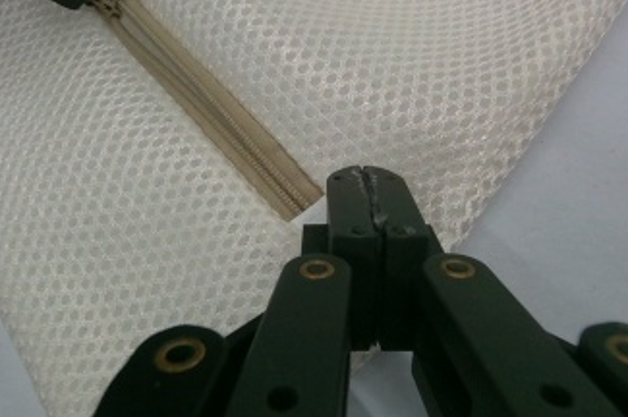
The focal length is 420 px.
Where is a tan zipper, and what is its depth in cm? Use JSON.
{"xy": [259, 157], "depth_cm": 10.3}
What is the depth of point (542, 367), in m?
0.050
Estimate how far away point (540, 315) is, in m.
0.098
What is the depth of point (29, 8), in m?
0.144
